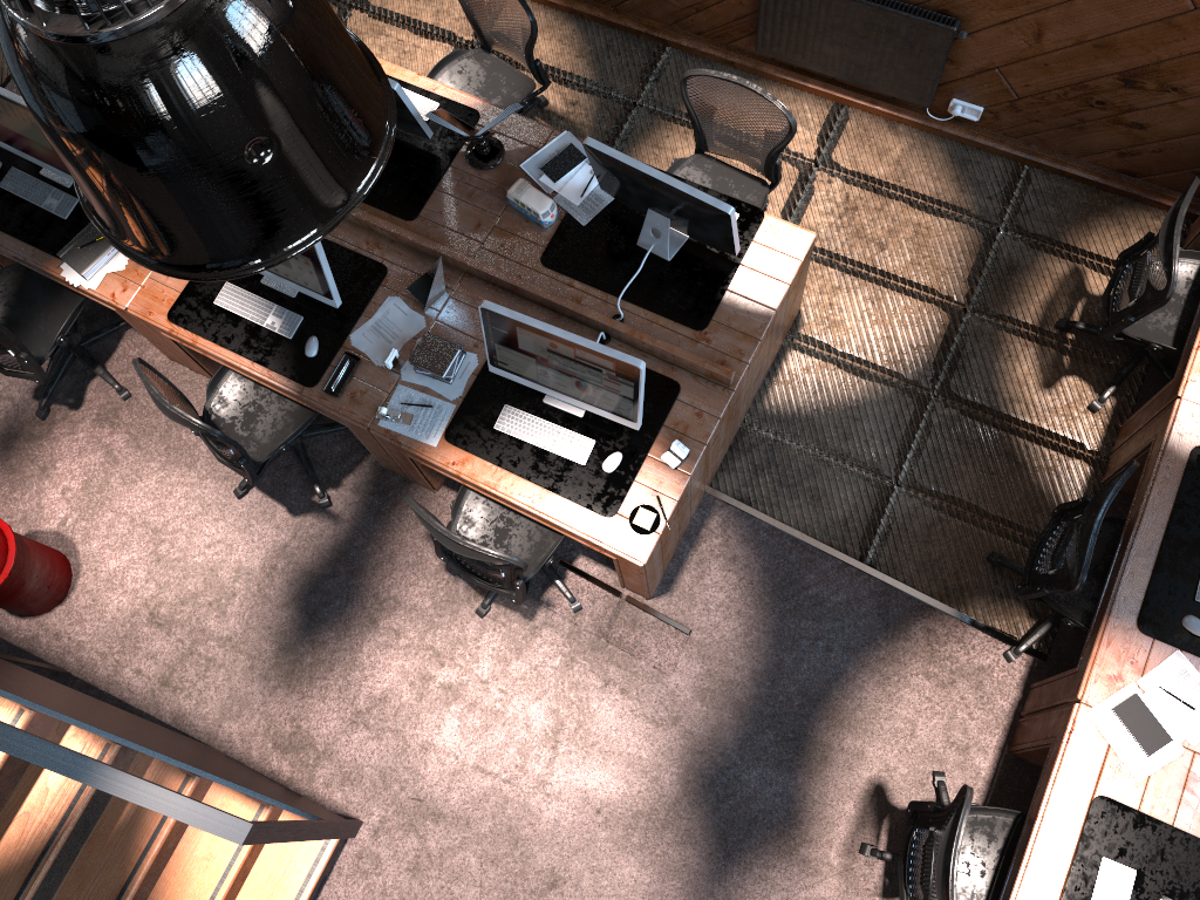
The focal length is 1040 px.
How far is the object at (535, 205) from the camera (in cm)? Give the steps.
Opposite edges: (510, 187), (556, 220)
True span ≈ 26.3 cm
Span in the image = sqrt((556 - 510)^2 + (220 - 187)^2) = 57 px
Distance = focal length * true span / span in the image = 1040 * 26.3 / 57 = 479.9 cm
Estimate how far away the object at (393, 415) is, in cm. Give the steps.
Opposite edges: (377, 411), (412, 420)
True span ≈ 15.7 cm
Span in the image = sqrt((412 - 377)^2 + (420 - 411)^2) = 36 px
Distance = focal length * true span / span in the image = 1040 * 15.7 / 36 = 453.6 cm
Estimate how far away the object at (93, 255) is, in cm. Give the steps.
Opposite edges: (67, 279), (109, 241)
True span ≈ 27.1 cm
Span in the image = sqrt((109 - 67)^2 + (279 - 241)^2) = 57 px
Distance = focal length * true span / span in the image = 1040 * 27.1 / 57 = 494.5 cm
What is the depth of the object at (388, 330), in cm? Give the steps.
Opposite edges: (411, 309), (366, 355)
True span ≈ 29.7 cm
Span in the image = sqrt((411 - 366)^2 + (355 - 309)^2) = 64 px
Distance = focal length * true span / span in the image = 1040 * 29.7 / 64 = 482.6 cm
